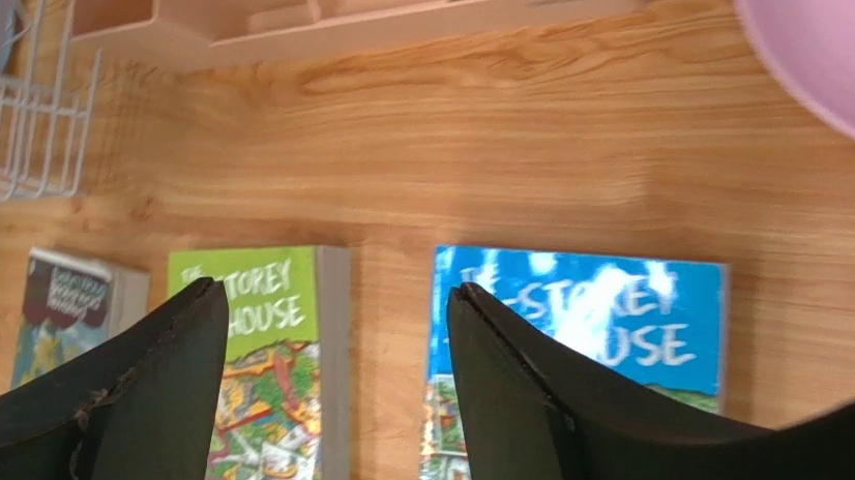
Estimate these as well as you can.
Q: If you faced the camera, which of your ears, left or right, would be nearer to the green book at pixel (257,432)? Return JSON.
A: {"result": "right"}
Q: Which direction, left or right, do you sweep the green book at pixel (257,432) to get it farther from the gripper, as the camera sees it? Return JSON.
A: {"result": "left"}
